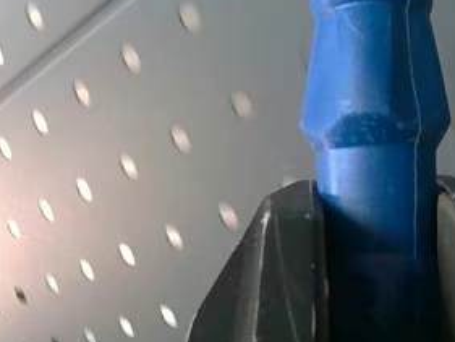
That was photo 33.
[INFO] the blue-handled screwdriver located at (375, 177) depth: 87 millimeters
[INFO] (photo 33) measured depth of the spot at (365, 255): 86 millimeters
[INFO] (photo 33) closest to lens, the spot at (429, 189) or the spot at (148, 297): the spot at (429, 189)
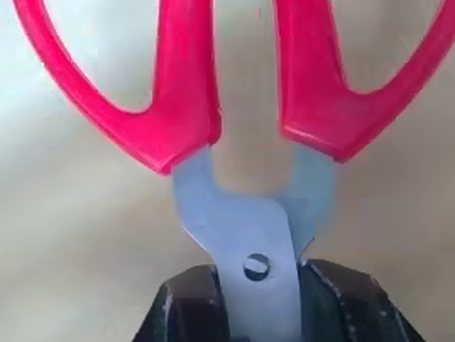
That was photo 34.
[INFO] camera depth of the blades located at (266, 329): 92 millimeters
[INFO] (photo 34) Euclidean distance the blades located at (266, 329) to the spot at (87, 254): 93 millimeters
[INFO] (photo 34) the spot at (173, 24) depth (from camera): 100 millimeters
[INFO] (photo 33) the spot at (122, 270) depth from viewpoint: 219 millimeters
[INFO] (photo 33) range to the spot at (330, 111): 90 millimeters
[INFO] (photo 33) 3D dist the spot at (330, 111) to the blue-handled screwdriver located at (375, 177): 12 millimeters
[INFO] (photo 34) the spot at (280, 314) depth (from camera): 93 millimeters
